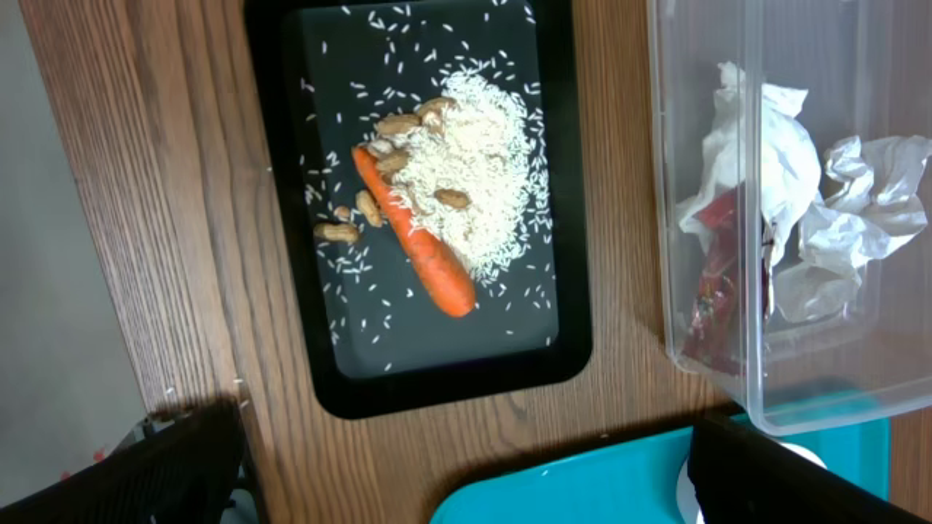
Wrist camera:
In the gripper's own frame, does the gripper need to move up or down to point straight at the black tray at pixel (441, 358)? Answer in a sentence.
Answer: It's down in the gripper's frame.
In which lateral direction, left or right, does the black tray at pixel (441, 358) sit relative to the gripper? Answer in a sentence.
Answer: The answer is left.
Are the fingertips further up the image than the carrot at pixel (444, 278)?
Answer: No.
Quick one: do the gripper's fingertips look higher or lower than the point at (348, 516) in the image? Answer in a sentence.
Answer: In the image, the gripper's fingertips appear higher than the point at (348, 516).
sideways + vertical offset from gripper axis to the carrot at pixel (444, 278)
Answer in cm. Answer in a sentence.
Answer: It's 1.5 cm left and 7.4 cm down in the gripper's frame.
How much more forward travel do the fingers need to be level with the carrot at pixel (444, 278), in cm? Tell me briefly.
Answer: Approx. 20.4 cm.
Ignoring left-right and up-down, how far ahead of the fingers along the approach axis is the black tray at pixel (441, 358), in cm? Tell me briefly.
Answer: Around 20.9 cm forward.
